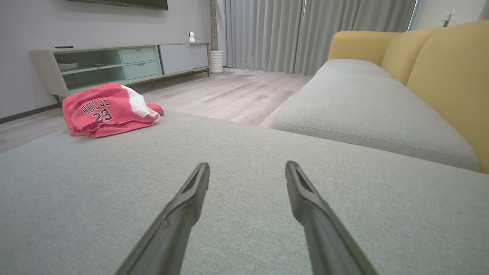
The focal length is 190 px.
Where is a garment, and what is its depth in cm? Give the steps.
Location: (106, 111)
Edge pixels: (64, 119), (144, 101)
Size in pixels = √((144 − 64)² + (119 − 101)²) = 82 px
True size ≈ 18.6 cm
Depth = focal length × true size / size in pixels = 190 × 18.6 / 82 = 43.1 cm
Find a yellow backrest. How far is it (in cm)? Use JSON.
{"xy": [449, 78], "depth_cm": 70.9}
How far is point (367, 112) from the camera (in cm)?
56.8
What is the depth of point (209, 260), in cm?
17.1
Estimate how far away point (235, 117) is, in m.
1.556
